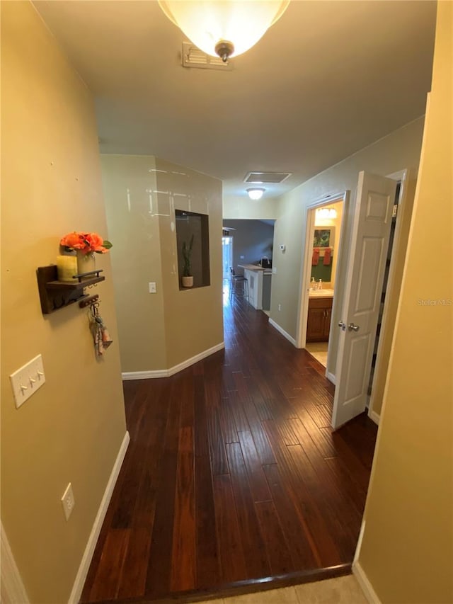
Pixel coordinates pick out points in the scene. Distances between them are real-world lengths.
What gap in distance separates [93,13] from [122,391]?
7.01 feet

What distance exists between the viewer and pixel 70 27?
1063 mm

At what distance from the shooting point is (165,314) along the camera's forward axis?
9.55 ft

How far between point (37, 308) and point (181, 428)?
1754 mm

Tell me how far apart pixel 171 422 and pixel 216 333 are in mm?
1704

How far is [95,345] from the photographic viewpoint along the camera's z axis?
1432mm

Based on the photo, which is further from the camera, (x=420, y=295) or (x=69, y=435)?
(x=69, y=435)

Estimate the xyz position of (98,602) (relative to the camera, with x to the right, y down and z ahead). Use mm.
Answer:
(-597, 1395, 1118)

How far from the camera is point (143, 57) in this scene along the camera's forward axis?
1.22 m

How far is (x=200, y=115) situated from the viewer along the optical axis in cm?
174

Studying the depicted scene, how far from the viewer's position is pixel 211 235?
11.2ft

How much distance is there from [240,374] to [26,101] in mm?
2973

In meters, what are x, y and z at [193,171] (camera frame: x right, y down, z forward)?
(-0.41, -1.64, 3.01)

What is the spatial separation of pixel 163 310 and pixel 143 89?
2.00 metres

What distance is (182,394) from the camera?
107 inches

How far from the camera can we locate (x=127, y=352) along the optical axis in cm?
293

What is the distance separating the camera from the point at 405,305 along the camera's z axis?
0.97m

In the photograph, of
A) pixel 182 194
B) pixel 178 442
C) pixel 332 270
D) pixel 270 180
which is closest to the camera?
pixel 178 442

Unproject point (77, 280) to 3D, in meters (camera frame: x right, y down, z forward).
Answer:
(-0.64, -0.09, 1.03)

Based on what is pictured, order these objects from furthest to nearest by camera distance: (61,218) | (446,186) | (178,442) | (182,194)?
(182,194)
(178,442)
(61,218)
(446,186)

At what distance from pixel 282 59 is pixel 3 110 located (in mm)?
1262

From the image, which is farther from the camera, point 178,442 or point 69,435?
point 178,442

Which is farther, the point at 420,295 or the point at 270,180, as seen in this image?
the point at 270,180
